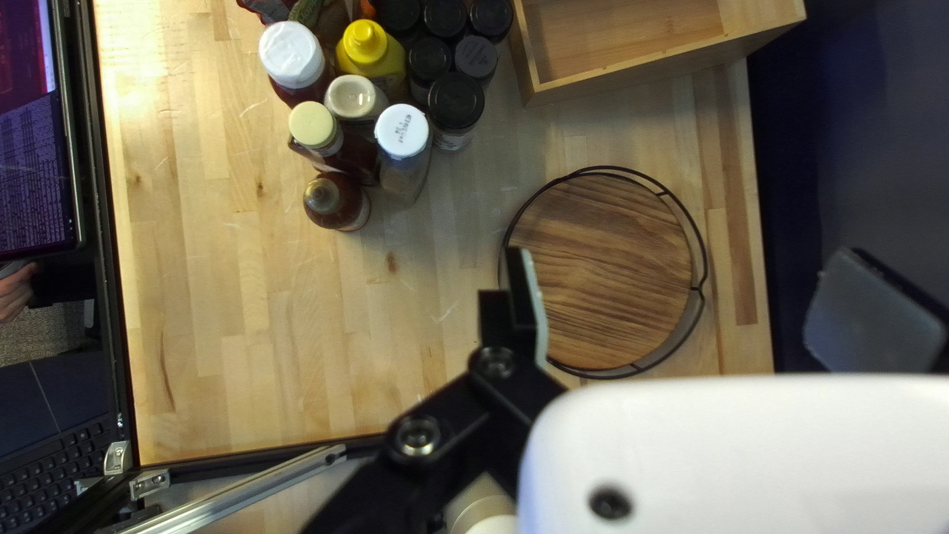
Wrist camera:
- straight-line distance the yellow bottle @ 370,52 to the round wooden tray @ 601,234 (centimetres): 32.1
- the yellow bottle @ 370,52 breadth (centimetres): 4.4
- est. length of the yellow bottle @ 370,52 (centimetres): 7.1
